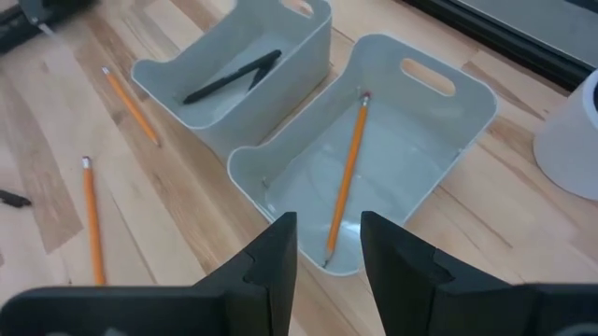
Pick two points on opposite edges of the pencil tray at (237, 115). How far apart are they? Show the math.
True span ≈ 21.6 cm
Edges: (174, 116), (331, 21)
Apparent span = √((331 − 174)² + (116 − 21)²) = 184 px
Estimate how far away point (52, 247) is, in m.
0.334
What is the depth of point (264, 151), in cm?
27.9
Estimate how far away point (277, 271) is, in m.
0.067
